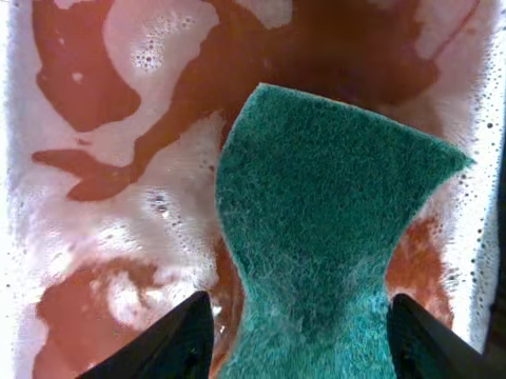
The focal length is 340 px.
Question: Needed: the hand-frame displacement taking the fingertips to the green sponge at (319, 211). Answer in a sentence.
Answer: I'd say 0.006 m to the right, 0.025 m up and 0.012 m forward.

